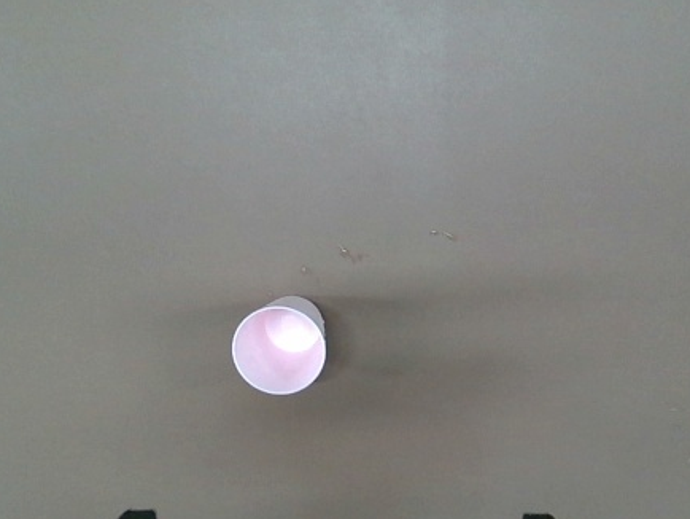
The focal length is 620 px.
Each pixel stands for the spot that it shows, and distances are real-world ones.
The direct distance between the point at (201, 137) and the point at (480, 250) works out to 27.3 cm.
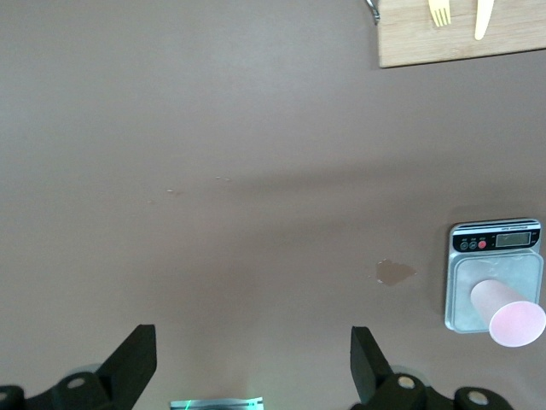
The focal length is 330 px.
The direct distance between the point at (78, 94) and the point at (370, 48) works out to 45.2 cm.
